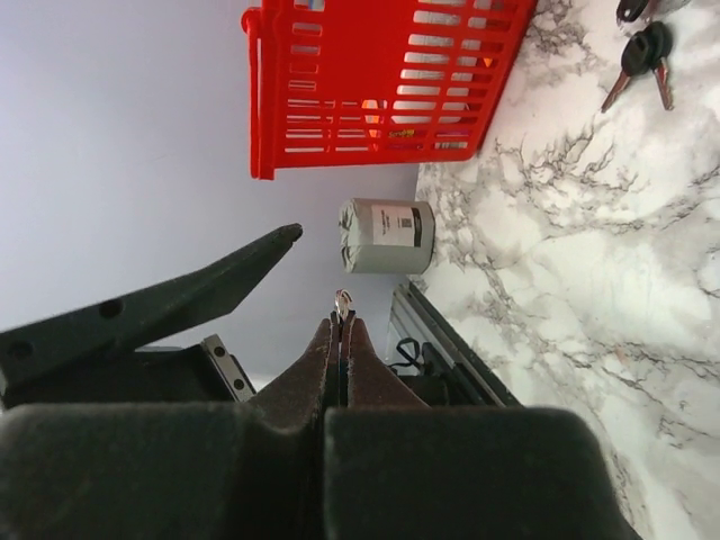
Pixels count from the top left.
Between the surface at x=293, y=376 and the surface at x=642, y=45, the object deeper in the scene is the surface at x=642, y=45.
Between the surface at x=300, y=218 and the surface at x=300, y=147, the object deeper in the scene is the surface at x=300, y=218.
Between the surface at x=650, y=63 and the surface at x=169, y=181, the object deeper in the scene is the surface at x=169, y=181.
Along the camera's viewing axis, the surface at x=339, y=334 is 5.0 inches out.
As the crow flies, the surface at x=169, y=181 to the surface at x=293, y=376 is 25.8 inches.
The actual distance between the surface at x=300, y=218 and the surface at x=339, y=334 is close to 24.0 inches.
